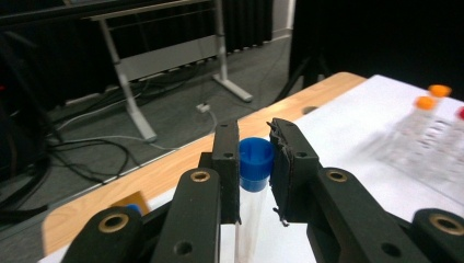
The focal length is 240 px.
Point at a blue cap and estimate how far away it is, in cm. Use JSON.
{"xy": [256, 149], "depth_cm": 9.8}
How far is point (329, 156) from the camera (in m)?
0.41
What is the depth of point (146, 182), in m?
0.41
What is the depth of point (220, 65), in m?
1.81
